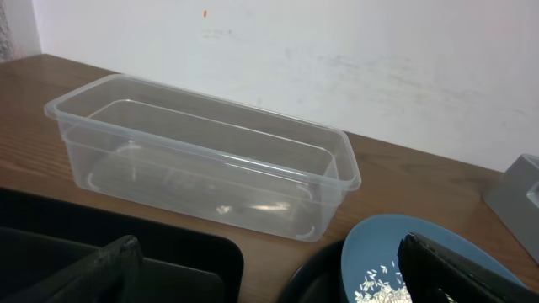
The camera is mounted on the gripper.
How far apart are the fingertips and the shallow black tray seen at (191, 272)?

About 193 millimetres.

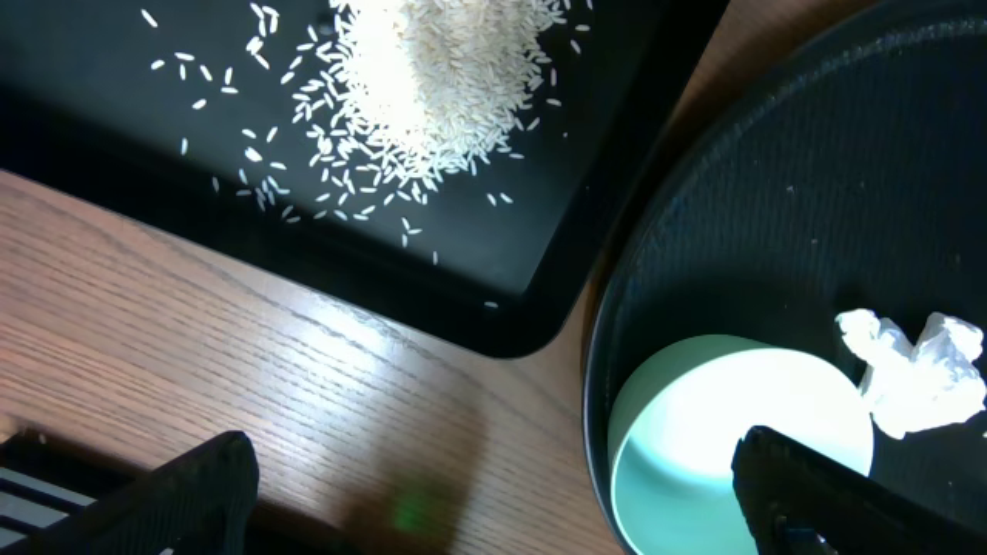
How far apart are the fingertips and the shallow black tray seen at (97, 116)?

About 221 millimetres.

